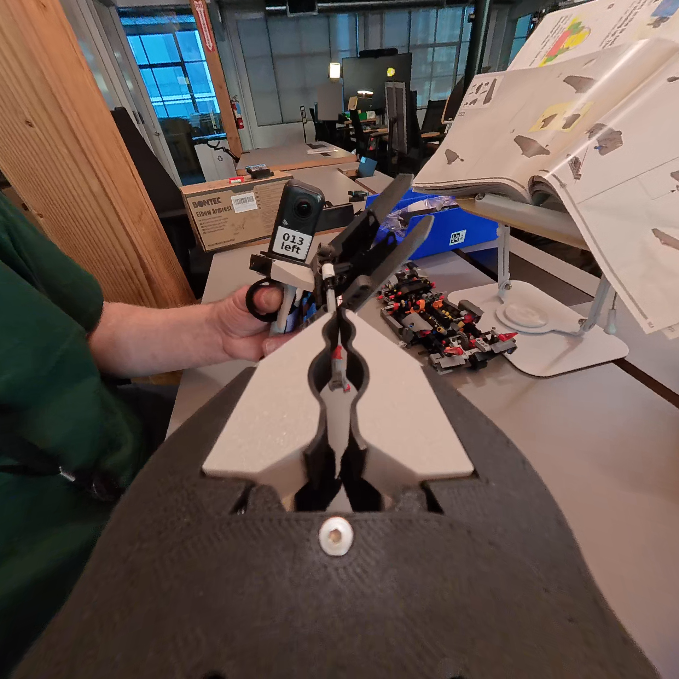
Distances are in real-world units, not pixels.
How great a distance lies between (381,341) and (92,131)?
78.6 centimetres

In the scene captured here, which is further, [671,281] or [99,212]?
[99,212]

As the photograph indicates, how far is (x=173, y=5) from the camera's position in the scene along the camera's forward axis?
424.8 cm

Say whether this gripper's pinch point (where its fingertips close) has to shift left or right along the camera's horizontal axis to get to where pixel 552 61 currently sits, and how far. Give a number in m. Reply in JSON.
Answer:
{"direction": "right", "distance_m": 0.305}

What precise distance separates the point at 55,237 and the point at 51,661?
0.86 m

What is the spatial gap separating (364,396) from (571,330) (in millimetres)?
485

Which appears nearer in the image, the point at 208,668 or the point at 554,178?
the point at 208,668

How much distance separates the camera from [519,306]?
472mm

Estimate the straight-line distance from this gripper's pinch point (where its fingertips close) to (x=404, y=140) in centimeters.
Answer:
179.5

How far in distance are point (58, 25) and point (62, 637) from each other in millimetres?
904

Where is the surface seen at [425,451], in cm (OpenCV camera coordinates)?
(2.1, 2.7, 6.8)

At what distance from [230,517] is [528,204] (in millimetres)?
435

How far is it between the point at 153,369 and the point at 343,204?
670mm

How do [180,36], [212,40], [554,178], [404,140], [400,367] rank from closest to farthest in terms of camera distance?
[400,367] → [554,178] → [404,140] → [212,40] → [180,36]

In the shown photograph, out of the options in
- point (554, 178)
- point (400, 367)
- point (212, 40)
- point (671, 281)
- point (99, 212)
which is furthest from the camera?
point (212, 40)

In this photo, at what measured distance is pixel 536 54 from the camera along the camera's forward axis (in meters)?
0.43

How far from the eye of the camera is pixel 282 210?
12.18 inches

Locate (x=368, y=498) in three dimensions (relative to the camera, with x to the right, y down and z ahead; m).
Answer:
(0.028, 0.152, 0.272)

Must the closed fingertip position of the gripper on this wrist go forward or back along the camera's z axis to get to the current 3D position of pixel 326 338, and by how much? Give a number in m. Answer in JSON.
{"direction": "back", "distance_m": 0.043}

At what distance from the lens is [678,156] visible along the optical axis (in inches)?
9.93

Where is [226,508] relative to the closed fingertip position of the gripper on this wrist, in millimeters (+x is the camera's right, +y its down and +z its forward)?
(-23, 49, -96)

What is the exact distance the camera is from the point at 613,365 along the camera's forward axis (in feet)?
1.24

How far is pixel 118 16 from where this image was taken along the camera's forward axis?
4134 mm

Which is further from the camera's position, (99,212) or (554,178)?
(99,212)

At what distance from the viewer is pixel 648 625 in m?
0.20

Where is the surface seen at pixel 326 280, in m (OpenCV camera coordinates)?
(-0.008, -0.035, 0.170)

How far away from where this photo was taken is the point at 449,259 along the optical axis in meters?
0.65
